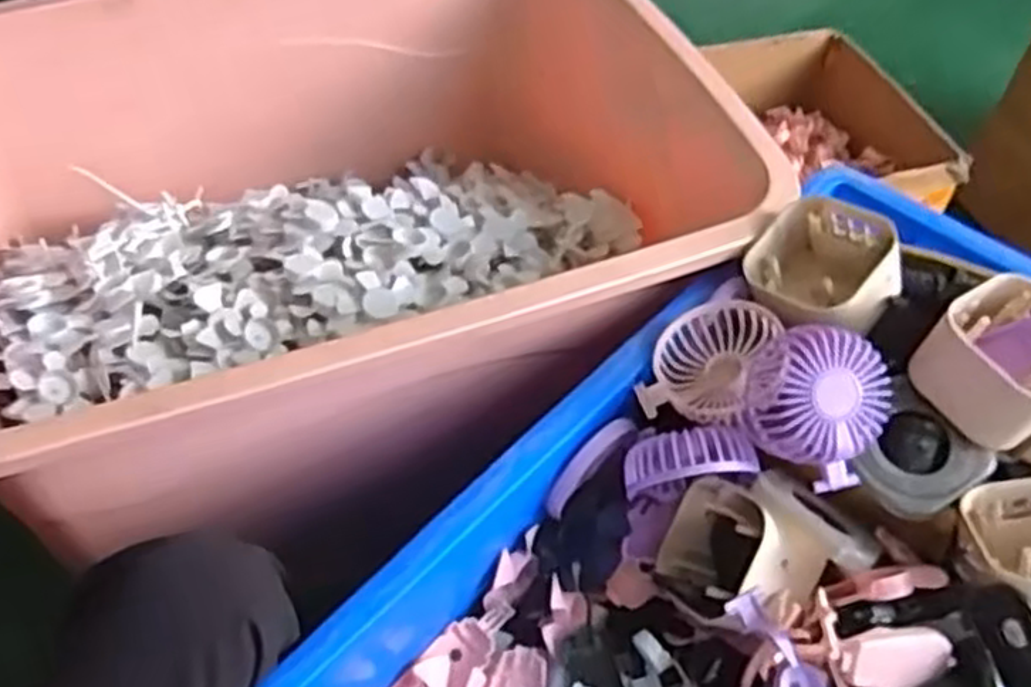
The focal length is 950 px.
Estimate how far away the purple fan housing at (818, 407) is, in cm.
60.3
